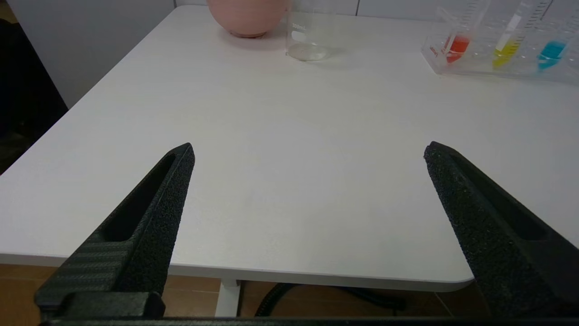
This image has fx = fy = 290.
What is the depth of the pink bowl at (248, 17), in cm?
49.3
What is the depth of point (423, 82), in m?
0.436
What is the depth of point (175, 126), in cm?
33.3
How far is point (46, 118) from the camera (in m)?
1.083
